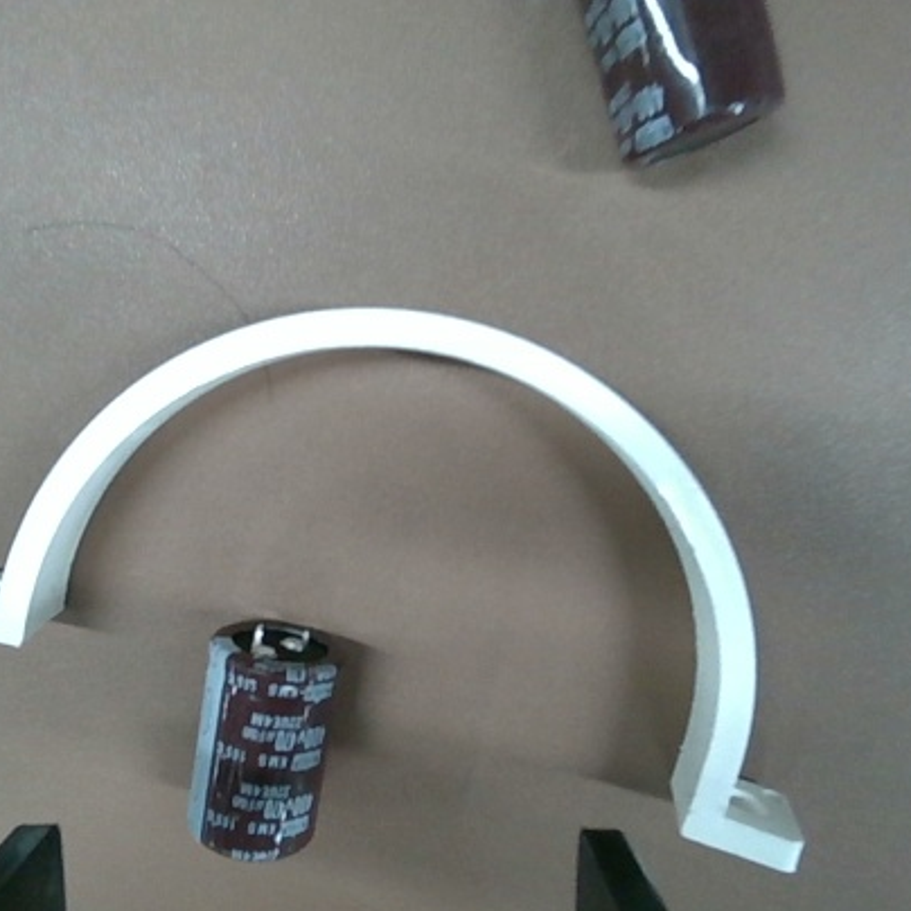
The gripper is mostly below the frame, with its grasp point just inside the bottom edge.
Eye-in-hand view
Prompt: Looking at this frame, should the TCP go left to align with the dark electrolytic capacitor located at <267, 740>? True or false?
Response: True.

